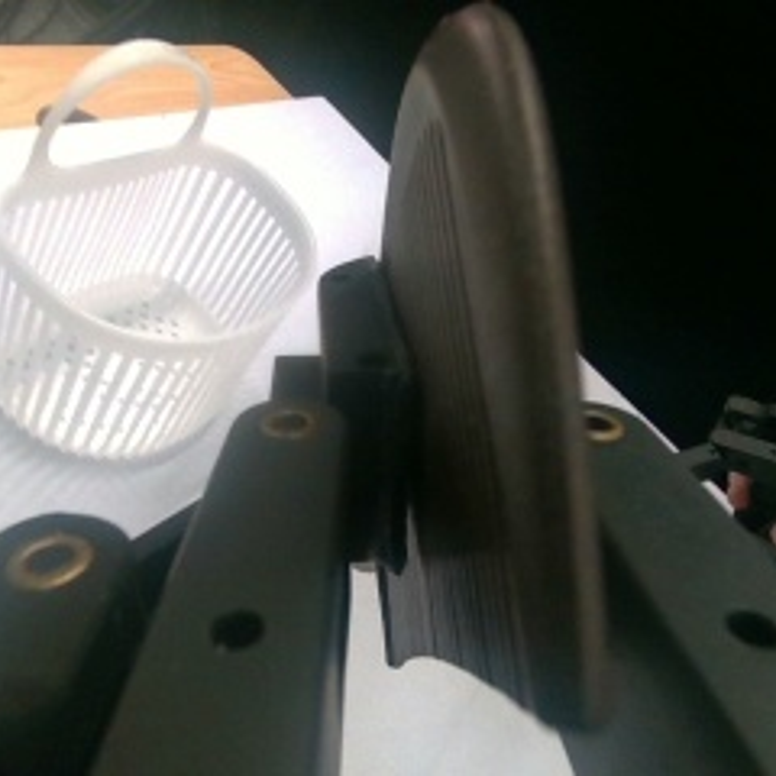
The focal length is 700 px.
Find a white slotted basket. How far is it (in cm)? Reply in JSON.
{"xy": [153, 244], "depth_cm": 35.2}
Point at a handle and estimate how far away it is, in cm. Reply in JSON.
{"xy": [140, 56], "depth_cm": 24.6}
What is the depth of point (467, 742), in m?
0.314
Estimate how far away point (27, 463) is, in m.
0.285
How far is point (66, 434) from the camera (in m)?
0.279
